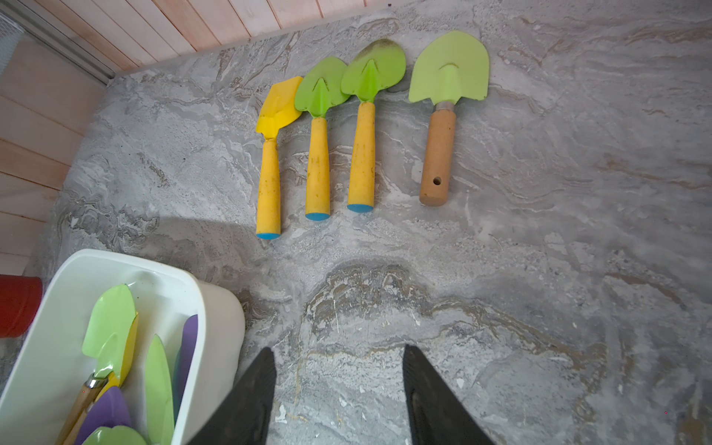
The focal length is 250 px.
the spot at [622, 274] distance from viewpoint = 17.0 cm
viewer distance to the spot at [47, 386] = 27.7 cm
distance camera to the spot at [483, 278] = 19.7 cm
